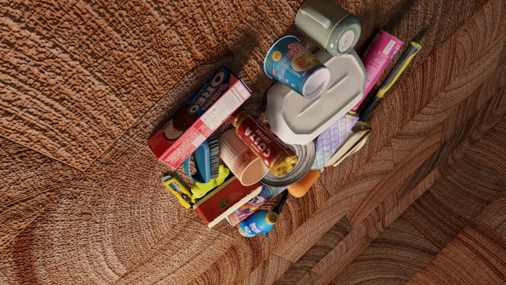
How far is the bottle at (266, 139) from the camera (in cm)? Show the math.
Edges: (233, 112), (292, 170)
Physical span across the line of sight ≈ 16.6 cm
Span in the image = √((292 − 233)² + (170 − 112)²) = 83 px
Focal length ≈ 360 px
Distance = focal length × physical span / span in the image = 360 × 16.6 / 83 = 72.0 cm
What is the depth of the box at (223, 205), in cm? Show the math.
Edges: (204, 222), (260, 182)
Physical span across the line of sight ≈ 16.9 cm
Span in the image = √((260 − 204)² + (222 − 182)²) = 69 px
Distance = focal length × physical span / span in the image = 360 × 16.9 / 69 = 88.2 cm
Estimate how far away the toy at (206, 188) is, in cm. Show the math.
Edges: (192, 196), (229, 170)
Physical span across the line of sight ≈ 10.6 cm
Span in the image = √((229 − 192)² + (196 − 170)²) = 45 px
Distance = focal length × physical span / span in the image = 360 × 10.6 / 45 = 84.8 cm
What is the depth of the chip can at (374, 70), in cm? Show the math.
Edges: (399, 39), (348, 112)
Physical span across the line of sight ≈ 22.7 cm
Span in the image = √((399 − 348)² + (112 − 39)²) = 89 px
Distance = focal length × physical span / span in the image = 360 × 22.7 / 89 = 91.8 cm
